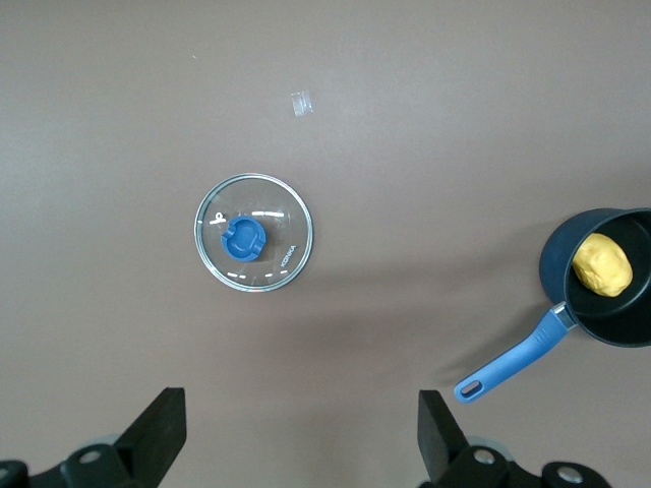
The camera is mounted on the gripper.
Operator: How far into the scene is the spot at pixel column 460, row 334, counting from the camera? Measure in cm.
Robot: 57.4 cm.
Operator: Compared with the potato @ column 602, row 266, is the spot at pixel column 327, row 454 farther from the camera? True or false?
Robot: True.
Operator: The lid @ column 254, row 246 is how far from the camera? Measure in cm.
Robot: 52.0 cm.
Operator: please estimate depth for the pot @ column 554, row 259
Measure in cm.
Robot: 50.0 cm.
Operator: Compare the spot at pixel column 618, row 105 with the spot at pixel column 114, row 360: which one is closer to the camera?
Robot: The spot at pixel column 618, row 105.
